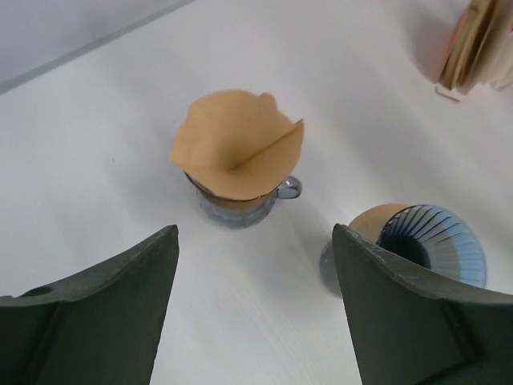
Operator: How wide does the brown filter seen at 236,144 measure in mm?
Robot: Approx. 105mm.
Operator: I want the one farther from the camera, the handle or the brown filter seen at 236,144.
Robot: The handle.
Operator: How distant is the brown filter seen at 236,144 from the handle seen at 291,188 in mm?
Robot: Approx. 92mm.
